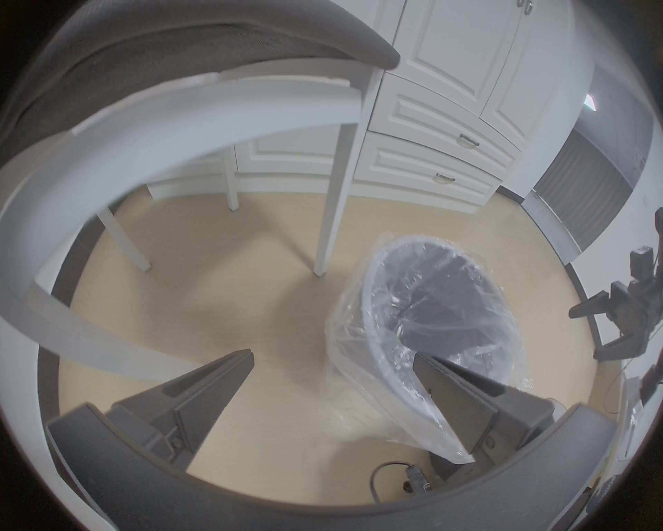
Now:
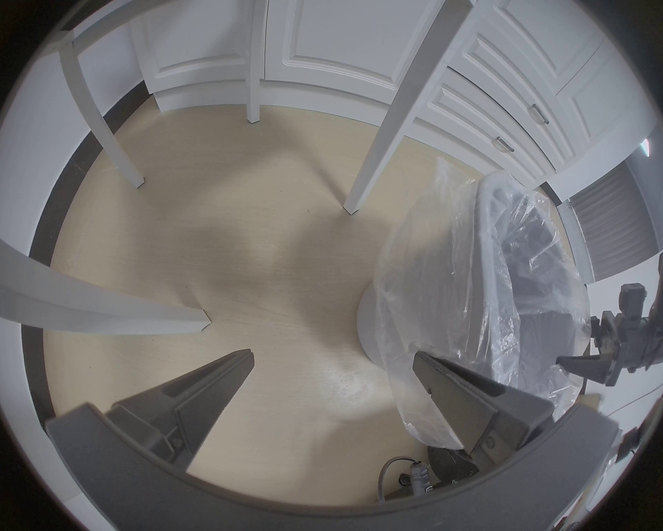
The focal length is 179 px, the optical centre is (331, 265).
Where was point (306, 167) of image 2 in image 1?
[280, 244]
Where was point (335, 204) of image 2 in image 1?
[306, 271]
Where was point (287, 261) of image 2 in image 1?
[275, 321]
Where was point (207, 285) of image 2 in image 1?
[216, 347]
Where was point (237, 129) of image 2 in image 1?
[221, 217]
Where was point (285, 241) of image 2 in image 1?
[272, 307]
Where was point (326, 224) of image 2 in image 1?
[301, 288]
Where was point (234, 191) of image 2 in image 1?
[227, 272]
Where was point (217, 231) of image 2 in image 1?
[219, 305]
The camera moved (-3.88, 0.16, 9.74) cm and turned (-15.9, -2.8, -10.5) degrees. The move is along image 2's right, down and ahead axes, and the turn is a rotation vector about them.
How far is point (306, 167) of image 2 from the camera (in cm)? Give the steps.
Same point in image 1: (280, 244)
Lens distortion: too large to triangulate
Depth ≈ 36.0 cm
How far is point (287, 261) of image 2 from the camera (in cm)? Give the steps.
Same point in image 1: (275, 321)
Lens distortion: small
With the camera's turn undone = (275, 321) rotated by (15.9, 2.8, 10.5) degrees = (282, 260)
Shift in x = 282 − 287 = -5 px, too small to triangulate
Depth ≈ 29.1 cm
